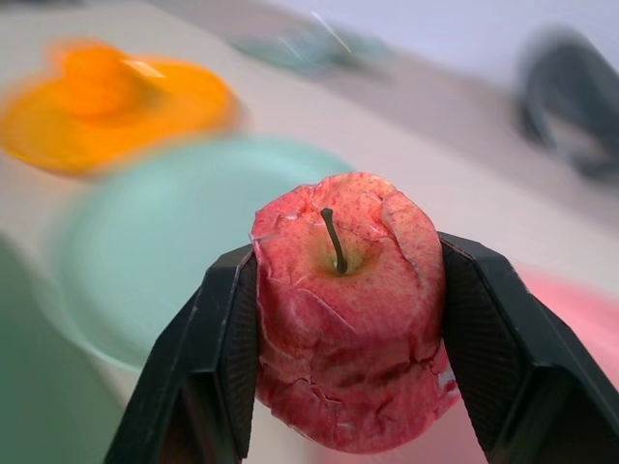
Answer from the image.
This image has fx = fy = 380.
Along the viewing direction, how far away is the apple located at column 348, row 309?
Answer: 7.7 centimeters
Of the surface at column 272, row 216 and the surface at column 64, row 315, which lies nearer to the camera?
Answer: the surface at column 272, row 216
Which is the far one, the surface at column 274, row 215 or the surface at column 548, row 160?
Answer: the surface at column 548, row 160
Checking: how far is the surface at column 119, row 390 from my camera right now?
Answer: 16.9 centimeters
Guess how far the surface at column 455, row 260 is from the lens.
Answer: 8.0 centimeters
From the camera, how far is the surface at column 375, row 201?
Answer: 9.9 centimeters
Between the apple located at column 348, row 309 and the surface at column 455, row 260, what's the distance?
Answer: 2.5 centimeters
